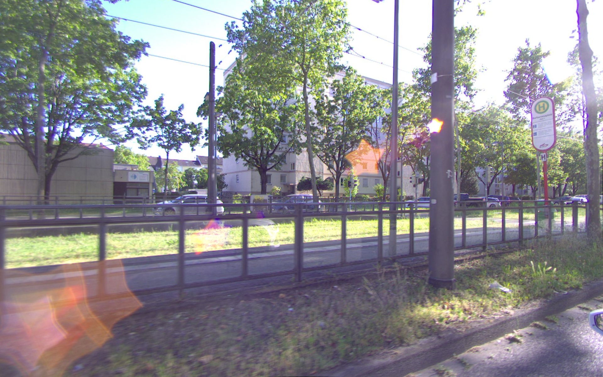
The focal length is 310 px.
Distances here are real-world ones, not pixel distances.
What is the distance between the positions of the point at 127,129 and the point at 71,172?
735cm

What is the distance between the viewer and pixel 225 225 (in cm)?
1214

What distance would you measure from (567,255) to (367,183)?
157ft

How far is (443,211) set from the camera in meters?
4.18

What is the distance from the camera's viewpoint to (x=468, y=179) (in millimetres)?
61164

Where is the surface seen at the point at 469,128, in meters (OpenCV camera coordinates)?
(23.68, -8.57, 44.12)

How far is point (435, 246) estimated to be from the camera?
418 centimetres

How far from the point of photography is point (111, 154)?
108ft

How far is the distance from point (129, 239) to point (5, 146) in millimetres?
30146

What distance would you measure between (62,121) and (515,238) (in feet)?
108

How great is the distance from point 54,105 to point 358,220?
927 inches

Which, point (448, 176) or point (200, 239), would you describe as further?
point (200, 239)

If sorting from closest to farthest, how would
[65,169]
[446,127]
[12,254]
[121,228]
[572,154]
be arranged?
[446,127] < [12,254] < [121,228] < [65,169] < [572,154]

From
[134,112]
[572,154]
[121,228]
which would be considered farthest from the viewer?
[572,154]

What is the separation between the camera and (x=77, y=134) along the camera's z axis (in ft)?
87.3

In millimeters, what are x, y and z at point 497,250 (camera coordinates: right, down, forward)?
(3801, 1132, 6076)

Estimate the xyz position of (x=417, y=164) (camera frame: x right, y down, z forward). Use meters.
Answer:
(14.85, -3.35, 40.32)

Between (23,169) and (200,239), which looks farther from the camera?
(23,169)

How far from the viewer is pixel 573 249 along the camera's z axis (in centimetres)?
653

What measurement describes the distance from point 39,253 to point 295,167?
37.2 m

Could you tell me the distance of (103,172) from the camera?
32.3 meters

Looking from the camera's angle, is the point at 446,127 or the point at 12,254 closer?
the point at 446,127

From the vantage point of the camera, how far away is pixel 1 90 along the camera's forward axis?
19.3 m
